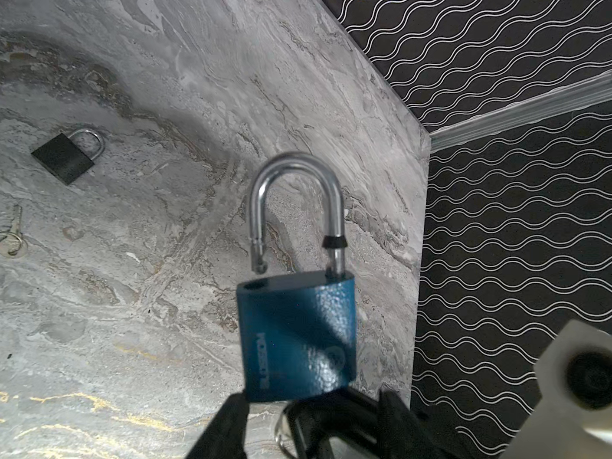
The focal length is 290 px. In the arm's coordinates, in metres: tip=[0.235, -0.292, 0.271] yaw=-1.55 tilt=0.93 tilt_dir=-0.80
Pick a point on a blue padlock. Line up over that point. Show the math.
Blue padlock: at (296, 310)
Where the gripper would land: (304, 405)
Offset right in the image ≈ -0.008 m
Offset up in the image ≈ 0.030 m
Image right, in the arm's axes = (cos(yaw), sin(yaw)) = (cos(-1.55), sin(-1.55)) = (0.021, -1.000)
Image up, in the arm's axes = (-sin(yaw), cos(yaw)) = (1.000, 0.021)
Move = offset right × image right + offset up × image up = -0.008 × (0.021, -1.000) + 0.030 × (1.000, 0.021) = (0.030, 0.009) m
Target = tip + move = (0.235, -0.292) + (0.030, 0.009) = (0.265, -0.283) m
Distance to move = √(0.030² + 0.009²) = 0.031 m
Lined up before moving (within 0.02 m)? 0.031 ≥ 0.02, so no
